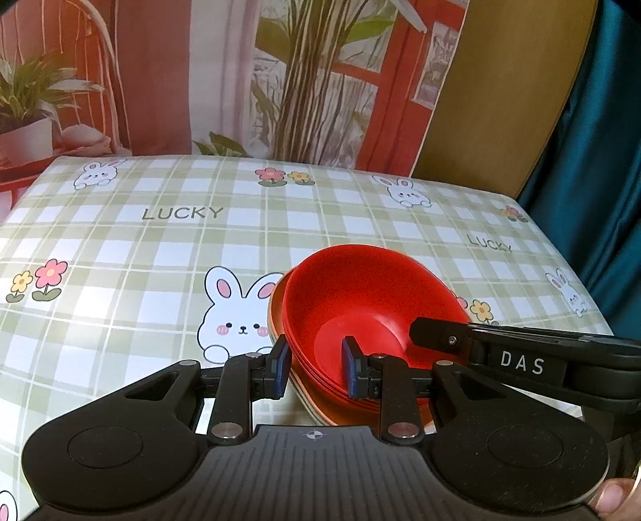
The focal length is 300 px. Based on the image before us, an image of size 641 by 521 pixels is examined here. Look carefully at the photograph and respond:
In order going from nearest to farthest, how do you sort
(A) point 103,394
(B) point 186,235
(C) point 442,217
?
(A) point 103,394
(B) point 186,235
(C) point 442,217

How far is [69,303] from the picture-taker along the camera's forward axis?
19.2cm

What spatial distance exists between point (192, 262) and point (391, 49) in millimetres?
384

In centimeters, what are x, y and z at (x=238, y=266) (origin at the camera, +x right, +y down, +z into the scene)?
(-6.5, -0.1, 26.0)

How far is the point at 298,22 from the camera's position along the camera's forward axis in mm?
291

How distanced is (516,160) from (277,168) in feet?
1.57

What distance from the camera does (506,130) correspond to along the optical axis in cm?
42.8

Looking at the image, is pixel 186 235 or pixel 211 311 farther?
pixel 186 235

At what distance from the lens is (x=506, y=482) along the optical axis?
3.5 cm

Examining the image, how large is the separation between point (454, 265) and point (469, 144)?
28.9 cm

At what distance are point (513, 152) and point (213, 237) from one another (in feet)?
1.86

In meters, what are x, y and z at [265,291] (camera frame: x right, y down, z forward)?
(-0.039, 0.020, 0.247)

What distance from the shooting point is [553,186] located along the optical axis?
0.46 meters

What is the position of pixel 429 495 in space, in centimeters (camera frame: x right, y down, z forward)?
(2.1, 4.1, 3.8)

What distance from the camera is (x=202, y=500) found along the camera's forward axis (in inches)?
1.46

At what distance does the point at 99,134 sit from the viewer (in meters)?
0.36

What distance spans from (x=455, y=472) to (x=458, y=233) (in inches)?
14.76

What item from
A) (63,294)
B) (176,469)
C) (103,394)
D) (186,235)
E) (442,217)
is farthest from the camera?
(442,217)

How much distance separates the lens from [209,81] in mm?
343

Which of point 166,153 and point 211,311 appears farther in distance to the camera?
point 166,153

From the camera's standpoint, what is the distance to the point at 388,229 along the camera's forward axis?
1.113ft

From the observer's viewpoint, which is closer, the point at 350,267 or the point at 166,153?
the point at 350,267

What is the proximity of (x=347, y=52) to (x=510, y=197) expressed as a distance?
46.4 cm
